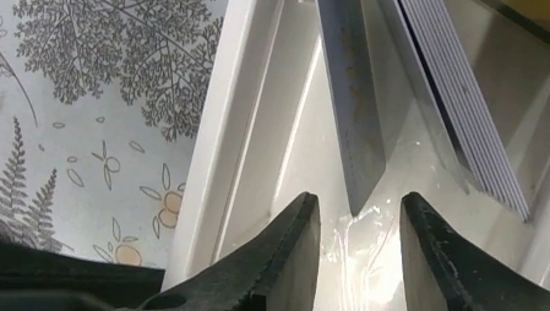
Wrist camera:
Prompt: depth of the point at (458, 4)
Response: Close to 16.4 cm.

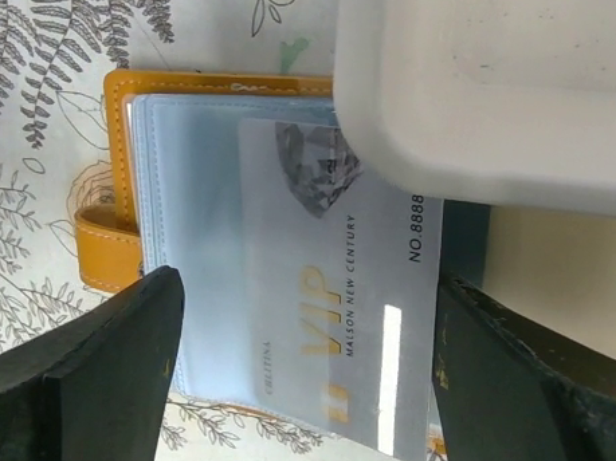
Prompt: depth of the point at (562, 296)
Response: Close to 14.2 cm.

